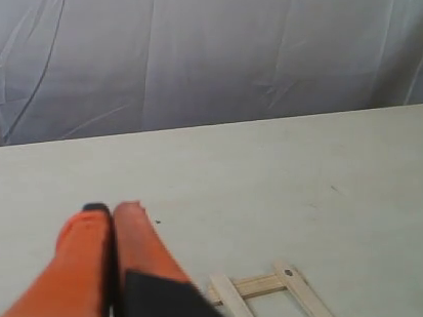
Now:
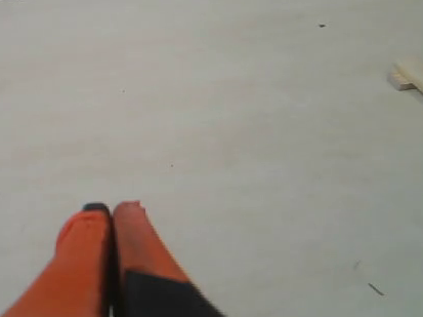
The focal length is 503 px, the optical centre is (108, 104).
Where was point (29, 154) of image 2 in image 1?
out of view
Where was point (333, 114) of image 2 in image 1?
out of view
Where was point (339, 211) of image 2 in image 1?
out of view
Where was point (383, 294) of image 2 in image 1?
out of view
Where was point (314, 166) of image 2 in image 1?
out of view
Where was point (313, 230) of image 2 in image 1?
out of view
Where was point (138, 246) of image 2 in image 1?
on the gripper
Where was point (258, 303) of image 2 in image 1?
out of view
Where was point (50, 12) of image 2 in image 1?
out of view
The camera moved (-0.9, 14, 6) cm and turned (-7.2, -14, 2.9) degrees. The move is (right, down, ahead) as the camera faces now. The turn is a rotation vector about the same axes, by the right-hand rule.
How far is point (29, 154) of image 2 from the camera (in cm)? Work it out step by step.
Same point in image 1: out of view, so can't triangulate
Estimated depth ~ 40.2 cm
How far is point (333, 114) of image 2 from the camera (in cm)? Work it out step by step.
Same point in image 1: out of view, so can't triangulate
Estimated depth ~ 40.3 cm
